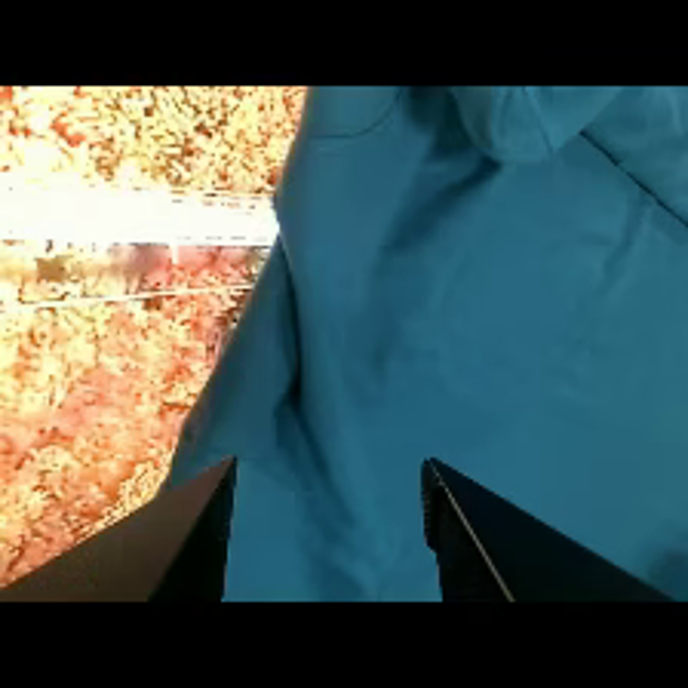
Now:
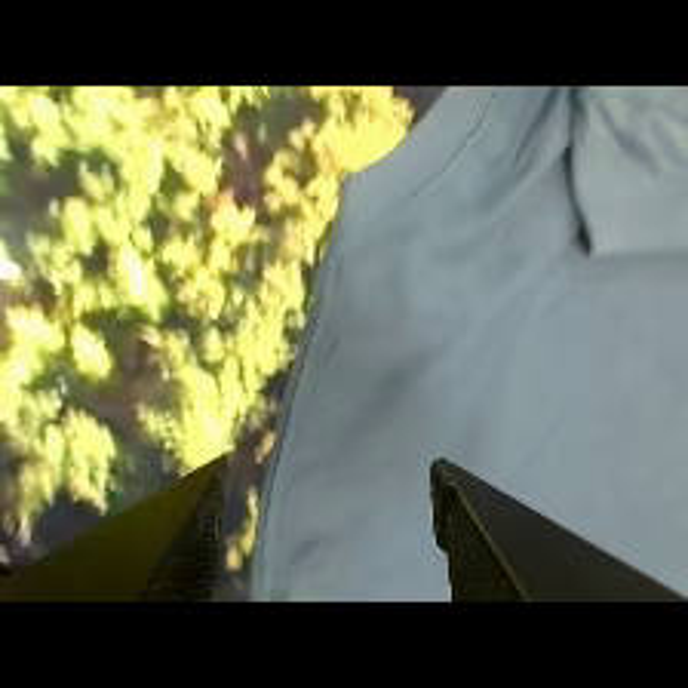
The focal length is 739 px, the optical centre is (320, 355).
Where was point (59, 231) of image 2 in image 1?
out of view
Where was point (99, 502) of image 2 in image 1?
out of view
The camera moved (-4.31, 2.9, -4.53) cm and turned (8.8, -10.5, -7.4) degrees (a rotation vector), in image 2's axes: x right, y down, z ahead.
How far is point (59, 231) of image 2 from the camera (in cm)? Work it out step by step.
In image 1: out of view, so can't triangulate
Depth by eye ~ 27.0 cm
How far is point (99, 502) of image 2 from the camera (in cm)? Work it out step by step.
In image 1: out of view, so can't triangulate
Depth by eye ~ 29.8 cm
